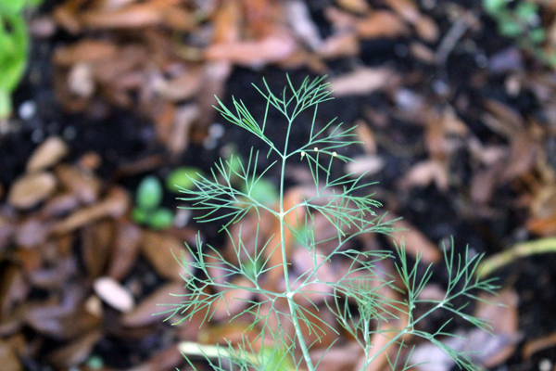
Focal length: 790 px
I'm curious how wide the small round green leaf located at column 183, row 178 is. Answer in mm. 12
Distance of the small round green leaf located at column 183, row 178 from the lens (mm)? 420
i need the depth for the curled dry leaf located at column 255, row 50
Answer in mm. 461
What's the depth to the wood chip located at column 95, row 211 (mm)? 418
Would you mind estimating how wide the curled dry leaf located at column 255, row 50 is (mm)? 15
Looking at this picture, how long is the small round green leaf located at column 183, row 178 (mm)? 20
Length of the wood chip located at column 95, row 211 (mm)? 44
Give me a length estimate for the curled dry leaf located at column 255, row 50. Answer in mm. 53
